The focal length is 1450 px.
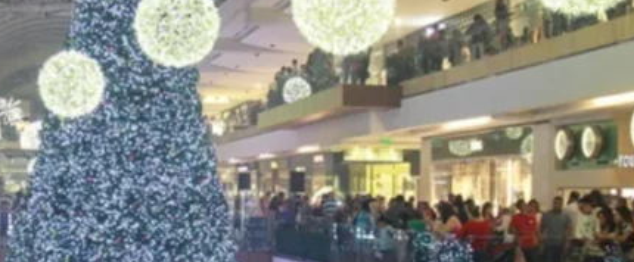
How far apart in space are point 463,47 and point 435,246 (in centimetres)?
714

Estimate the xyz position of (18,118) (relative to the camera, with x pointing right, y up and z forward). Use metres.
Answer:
(-13.33, 0.53, 64.01)

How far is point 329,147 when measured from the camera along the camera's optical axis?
121ft

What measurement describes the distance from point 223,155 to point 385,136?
23.9m

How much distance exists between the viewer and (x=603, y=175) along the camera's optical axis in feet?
78.1

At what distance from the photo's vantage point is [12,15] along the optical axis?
6731cm

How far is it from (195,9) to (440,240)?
6488 millimetres

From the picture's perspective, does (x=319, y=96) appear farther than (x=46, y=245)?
Yes

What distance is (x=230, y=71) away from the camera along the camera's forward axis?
60.6 m

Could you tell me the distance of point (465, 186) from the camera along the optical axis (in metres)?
32.7

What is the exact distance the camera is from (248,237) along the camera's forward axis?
30821 mm

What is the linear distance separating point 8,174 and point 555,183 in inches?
2148

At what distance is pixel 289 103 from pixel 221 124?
714 inches

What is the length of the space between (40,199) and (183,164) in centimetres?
147

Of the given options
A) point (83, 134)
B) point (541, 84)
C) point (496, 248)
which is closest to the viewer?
point (83, 134)

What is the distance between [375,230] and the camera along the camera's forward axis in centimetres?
2173

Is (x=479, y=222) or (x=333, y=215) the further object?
(x=333, y=215)

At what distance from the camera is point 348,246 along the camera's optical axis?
23.8 meters

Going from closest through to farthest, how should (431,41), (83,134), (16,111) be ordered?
1. (83,134)
2. (431,41)
3. (16,111)

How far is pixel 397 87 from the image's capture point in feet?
95.9

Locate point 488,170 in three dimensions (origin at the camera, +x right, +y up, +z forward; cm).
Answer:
(358, -81, 3109)

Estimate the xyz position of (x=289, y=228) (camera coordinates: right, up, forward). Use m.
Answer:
(-0.56, -1.96, 29.31)

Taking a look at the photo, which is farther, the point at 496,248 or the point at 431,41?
the point at 431,41
